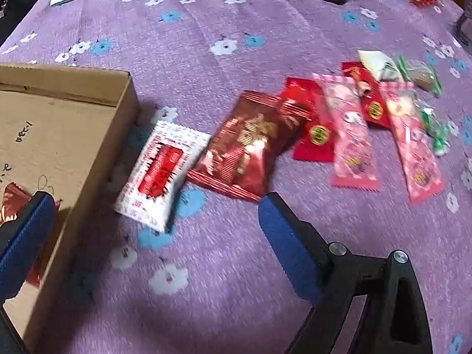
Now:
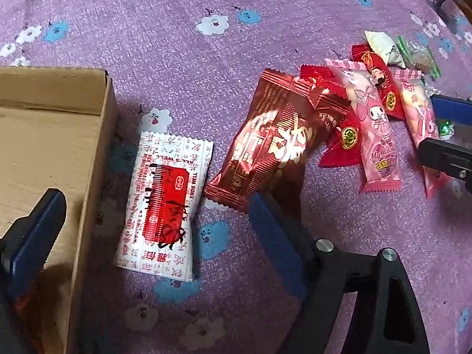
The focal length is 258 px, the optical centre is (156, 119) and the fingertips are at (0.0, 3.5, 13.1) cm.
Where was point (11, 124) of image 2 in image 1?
[58, 110]
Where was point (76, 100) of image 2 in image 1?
[106, 94]
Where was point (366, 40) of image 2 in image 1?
[359, 58]
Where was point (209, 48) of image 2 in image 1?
[217, 65]
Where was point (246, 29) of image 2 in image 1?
[250, 51]
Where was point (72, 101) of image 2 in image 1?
[103, 95]
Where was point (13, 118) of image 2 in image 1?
[59, 106]
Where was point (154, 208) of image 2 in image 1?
[151, 171]
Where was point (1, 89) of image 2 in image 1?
[55, 82]
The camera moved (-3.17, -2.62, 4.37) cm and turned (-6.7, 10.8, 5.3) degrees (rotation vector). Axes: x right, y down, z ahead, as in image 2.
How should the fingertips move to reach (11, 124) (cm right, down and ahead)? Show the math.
Same point in image 1: (58, 110)
Lens distortion: large, but it mostly cancels out here
Without the rotation = (58, 110) rotated by (6.7, -10.8, -5.3) degrees = (-6, 90)
Shift in y = 90 − 124 = -34 px
Pixels from centre = 90 − 119 = -29 px
Depth = (focal length × move down − pixels from centre × move ahead) ÷ shift = (258 × (-2.62) − (-29) × 4.37) ÷ (-34) = (-675.96 − (-126.73)) ÷ (-34) = -549.23 ÷ (-34) = 16.2 cm
Right of the camera ≈ -10.3 cm
Down from the camera ≈ 0.3 cm
Offset = (right, down, depth) − fingertips = (-10.3, 0.3, 16.2) − (0.0, 3.5, 13.1) = (-10.3, -3.2, 3.1) cm
Would the fingertips close on that exact spot? no
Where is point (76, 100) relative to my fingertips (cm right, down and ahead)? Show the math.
Same point in image 1: (106, 94)
Lens distortion: small
Without the rotation = (106, 94) rotated by (6.7, -10.8, -5.3) degrees = (48, 68)
Shift in y = 68 − 100 = -32 px
Pixels from centre = 68 − 119 = -51 px
Depth = (focal length × move down − pixels from centre × move ahead) ÷ shift = (258 × (-2.62) − (-51) × 4.37) ÷ (-32) = (-675.96 − (-222.87)) ÷ (-32) = -453.09 ÷ (-32) = 14.2 cm
Right of the camera ≈ -4.6 cm
Down from the camera ≈ -1.1 cm
Offset = (right, down, depth) − fingertips = (-4.6, -1.1, 14.2) − (0.0, 3.5, 13.1) = (-4.6, -4.6, 1.1) cm
Would the fingertips close on that exact spot? no
